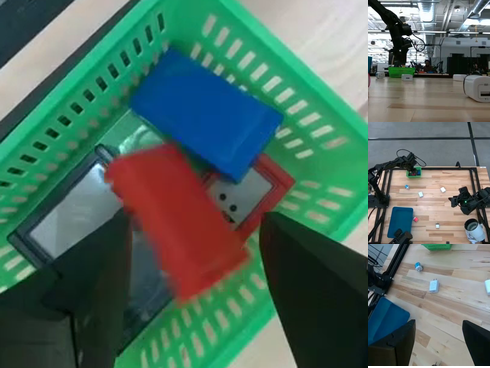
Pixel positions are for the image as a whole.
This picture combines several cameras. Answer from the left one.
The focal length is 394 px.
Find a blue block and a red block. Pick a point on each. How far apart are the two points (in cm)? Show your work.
Blue block: pixel (206, 116), depth ≈ 17.1 cm
Red block: pixel (169, 214), depth ≈ 14.6 cm
Difference in the image plane ≈ 4.2 cm
Depth difference = 17.1 - 14.6 = 2.5 cm
Straight-line distance = √(difference in the image plane² + depth difference²) = √(4.2² + 2.5²) = 4.9 cm
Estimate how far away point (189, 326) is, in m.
0.166
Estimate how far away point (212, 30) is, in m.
0.160
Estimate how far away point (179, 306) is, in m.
0.184
